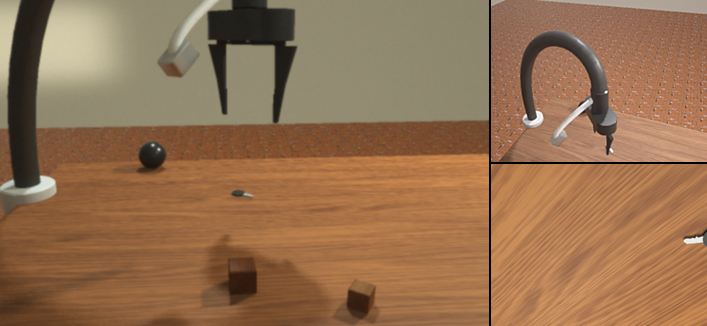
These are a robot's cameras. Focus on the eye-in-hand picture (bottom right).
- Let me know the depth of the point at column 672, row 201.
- 26.7 centimetres
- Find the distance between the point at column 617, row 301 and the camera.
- 36.3 centimetres
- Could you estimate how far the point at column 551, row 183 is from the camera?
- 27.0 centimetres
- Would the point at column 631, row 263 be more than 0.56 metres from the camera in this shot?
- no
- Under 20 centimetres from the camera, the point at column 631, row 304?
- no
